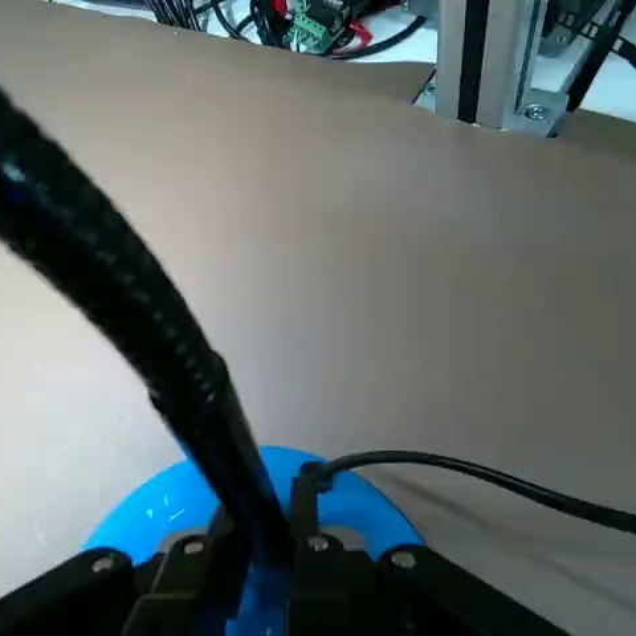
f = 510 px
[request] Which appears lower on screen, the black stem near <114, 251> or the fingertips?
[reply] the fingertips
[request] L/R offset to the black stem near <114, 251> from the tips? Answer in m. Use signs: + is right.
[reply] -0.011
